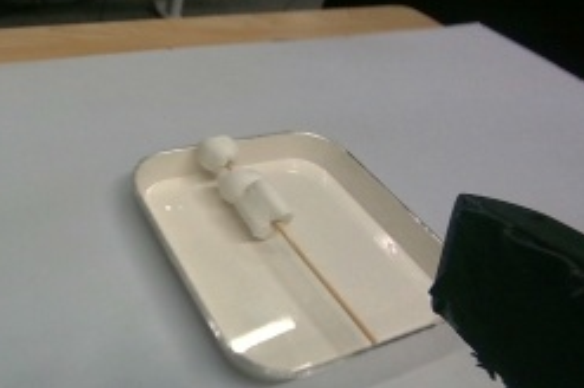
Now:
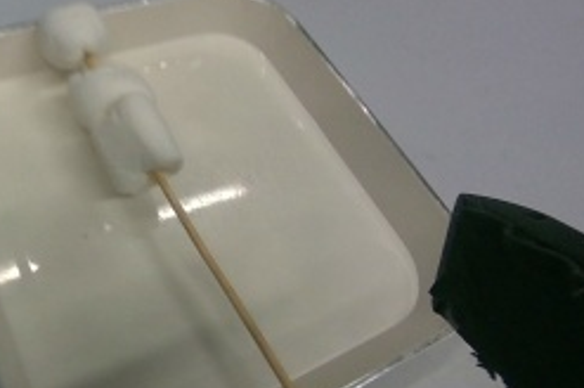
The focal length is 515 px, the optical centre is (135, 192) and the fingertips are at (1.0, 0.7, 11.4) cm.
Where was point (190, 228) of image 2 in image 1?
[297, 257]
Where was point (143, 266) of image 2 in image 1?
[270, 277]
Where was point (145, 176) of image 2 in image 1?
[271, 226]
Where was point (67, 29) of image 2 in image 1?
[219, 147]
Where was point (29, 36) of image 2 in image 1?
[191, 153]
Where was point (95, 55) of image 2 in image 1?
[233, 163]
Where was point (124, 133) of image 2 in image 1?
[259, 199]
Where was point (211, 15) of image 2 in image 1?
[293, 147]
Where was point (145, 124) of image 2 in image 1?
[271, 194]
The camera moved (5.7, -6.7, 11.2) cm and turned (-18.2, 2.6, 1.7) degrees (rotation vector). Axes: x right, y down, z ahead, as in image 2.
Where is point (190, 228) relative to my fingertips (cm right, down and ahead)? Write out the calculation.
Match in image 1: (297, 257)
Lens distortion: small
Without the rotation = (297, 257) rotated by (18.2, -2.6, -1.7) degrees = (273, 88)
Disparity in y = 88 − 228 = -140 px
Pixels from centre = 88 − 192 = -104 px
Depth = (focal length × move down − pixels from centre × move ahead) / disparity = (515 × (-6.7) − (-104) × 11.2) / (-140) = (-3450.5 − (-1164.8)) / (-140) = -2285.7 / (-140) = 16.3 cm
Right of the camera = (x − centre x) × depth / focal length = (190 − 135) × 16.3 / 515 = 1.7 cm
Down from the camera = (y − centre y) × depth / focal length = (228 − 192) × 16.3 / 515 = 1.1 cm
Offset = (right, down, depth) − fingertips = (1.7, 1.1, 16.3) − (1.0, 0.7, 11.4) = (0.7, 0.4, 4.9) cm
Would the fingertips close on that exact spot? no
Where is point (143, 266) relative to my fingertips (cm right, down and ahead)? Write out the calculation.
Match in image 1: (270, 277)
Lens distortion: small
Without the rotation = (270, 277) rotated by (18.2, -2.6, -1.7) degrees = (245, 108)
Disparity in y = 108 − 266 = -158 px
Pixels from centre = 108 − 192 = -84 px
Depth = (focal length × move down − pixels from centre × move ahead) / disparity = (515 × (-6.7) − (-84) × 11.2) / (-158) = (-3450.5 − (-940.8)) / (-158) = -2509.7 / (-158) = 15.9 cm
Right of the camera = (x − centre x) × depth / focal length = (143 − 135) × 15.9 / 515 = 0.2 cm
Down from the camera = (y − centre y) × depth / focal length = (266 − 192) × 15.9 / 515 = 2.3 cm
Offset = (right, down, depth) − fingertips = (0.2, 2.3, 15.9) − (1.0, 0.7, 11.4) = (-0.8, 1.6, 4.5) cm
Would the fingertips close on that exact spot? no
